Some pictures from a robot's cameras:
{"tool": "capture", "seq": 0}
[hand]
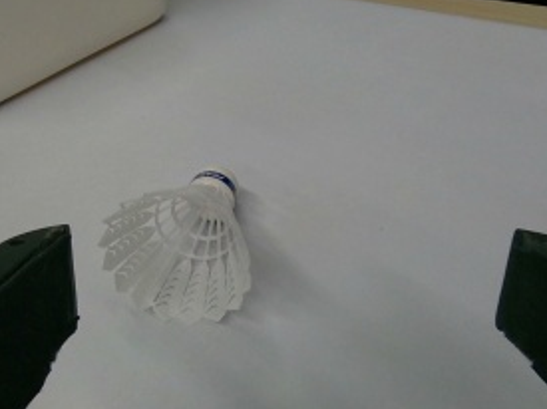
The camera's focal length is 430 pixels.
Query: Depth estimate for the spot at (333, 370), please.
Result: 16.3 cm
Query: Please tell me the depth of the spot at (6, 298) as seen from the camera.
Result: 6.6 cm
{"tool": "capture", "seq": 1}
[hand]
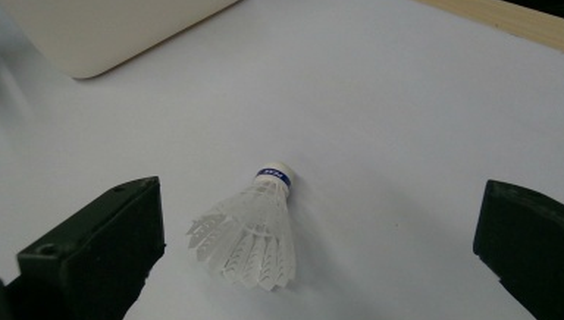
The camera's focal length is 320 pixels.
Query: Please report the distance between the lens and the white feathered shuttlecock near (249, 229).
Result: 20.7 cm
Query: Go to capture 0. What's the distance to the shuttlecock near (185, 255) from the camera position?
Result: 20.5 cm
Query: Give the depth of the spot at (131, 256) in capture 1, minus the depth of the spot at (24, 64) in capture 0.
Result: -25.9 cm
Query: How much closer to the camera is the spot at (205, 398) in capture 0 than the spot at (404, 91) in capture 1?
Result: 11.3 cm
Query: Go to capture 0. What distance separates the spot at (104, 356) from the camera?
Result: 17.5 cm
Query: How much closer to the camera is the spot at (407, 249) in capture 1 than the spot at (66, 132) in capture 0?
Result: 10.9 cm
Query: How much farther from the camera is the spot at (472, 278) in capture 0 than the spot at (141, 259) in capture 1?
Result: 10.5 cm
